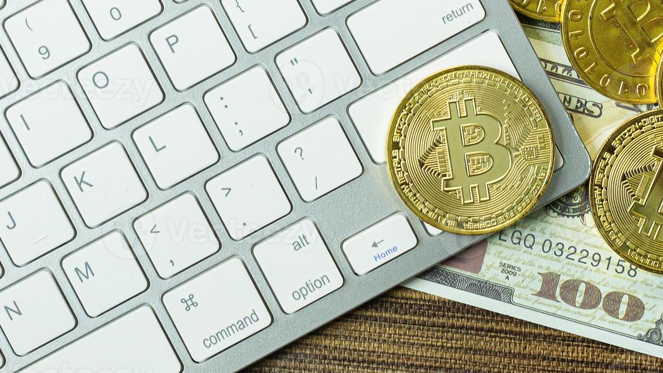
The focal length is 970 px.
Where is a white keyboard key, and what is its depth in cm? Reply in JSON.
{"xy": [396, 90], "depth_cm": 22.3}
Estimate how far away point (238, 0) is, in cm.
22.3
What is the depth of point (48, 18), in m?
0.22
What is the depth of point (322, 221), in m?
0.22
